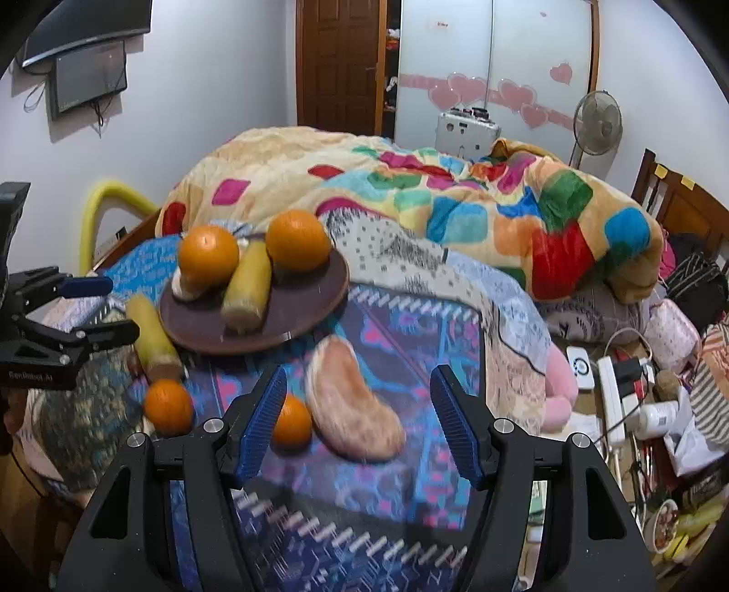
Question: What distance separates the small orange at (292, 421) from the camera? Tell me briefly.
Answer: Looking through the camera, the small orange at (292, 421) is about 14.9 cm away.

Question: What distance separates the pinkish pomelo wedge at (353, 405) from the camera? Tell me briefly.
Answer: Looking through the camera, the pinkish pomelo wedge at (353, 405) is about 16.6 cm away.

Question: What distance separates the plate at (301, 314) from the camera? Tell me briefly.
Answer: Looking through the camera, the plate at (301, 314) is about 23.5 cm away.

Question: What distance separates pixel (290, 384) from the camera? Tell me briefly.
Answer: Looking through the camera, pixel (290, 384) is about 19.6 cm away.

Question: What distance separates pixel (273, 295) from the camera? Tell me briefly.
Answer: Looking through the camera, pixel (273, 295) is about 26.1 cm away.

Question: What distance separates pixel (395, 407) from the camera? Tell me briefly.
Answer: Looking through the camera, pixel (395, 407) is about 18.3 cm away.

